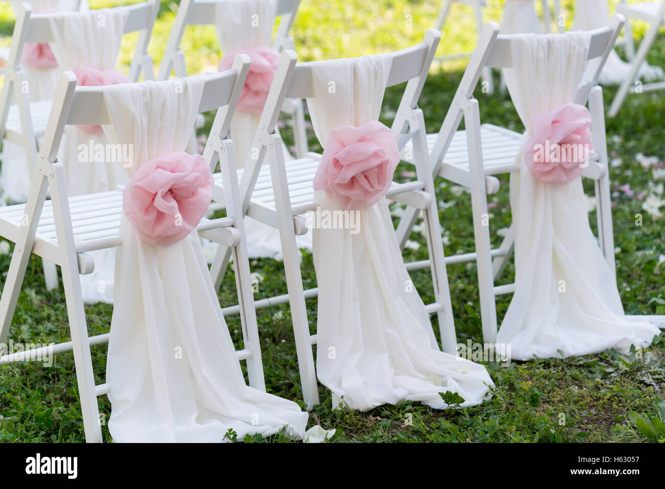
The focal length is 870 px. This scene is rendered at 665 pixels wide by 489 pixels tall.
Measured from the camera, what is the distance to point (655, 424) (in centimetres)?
243

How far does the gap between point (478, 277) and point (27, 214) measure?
5.04 ft

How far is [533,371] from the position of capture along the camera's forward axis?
285 centimetres

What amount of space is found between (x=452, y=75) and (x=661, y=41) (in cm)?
200

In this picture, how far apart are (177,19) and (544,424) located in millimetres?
2191

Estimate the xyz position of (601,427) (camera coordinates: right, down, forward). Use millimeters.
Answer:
(787, 535, 2533)

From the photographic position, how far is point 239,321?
3248 millimetres

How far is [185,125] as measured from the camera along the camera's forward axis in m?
2.37

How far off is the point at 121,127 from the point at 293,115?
1.86 meters

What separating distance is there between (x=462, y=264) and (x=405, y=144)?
1.04 m

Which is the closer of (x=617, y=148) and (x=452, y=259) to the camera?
(x=452, y=259)

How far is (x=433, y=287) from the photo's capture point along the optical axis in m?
3.29

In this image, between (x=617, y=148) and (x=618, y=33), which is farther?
(x=617, y=148)

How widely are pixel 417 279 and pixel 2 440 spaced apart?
5.85 feet

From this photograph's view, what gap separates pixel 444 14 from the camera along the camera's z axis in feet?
17.9

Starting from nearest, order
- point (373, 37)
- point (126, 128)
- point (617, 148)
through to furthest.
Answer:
point (126, 128) → point (617, 148) → point (373, 37)

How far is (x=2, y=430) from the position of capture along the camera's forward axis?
2.50 metres

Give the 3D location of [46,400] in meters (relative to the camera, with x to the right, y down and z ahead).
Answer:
(-0.90, 0.49, 2.73)

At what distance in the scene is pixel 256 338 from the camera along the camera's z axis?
2.65m

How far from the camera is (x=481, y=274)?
302cm

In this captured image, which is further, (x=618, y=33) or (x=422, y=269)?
(x=422, y=269)

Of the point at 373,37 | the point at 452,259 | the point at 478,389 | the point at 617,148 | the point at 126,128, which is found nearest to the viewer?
the point at 126,128

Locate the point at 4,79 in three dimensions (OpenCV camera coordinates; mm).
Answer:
(-1165, -587, 3080)
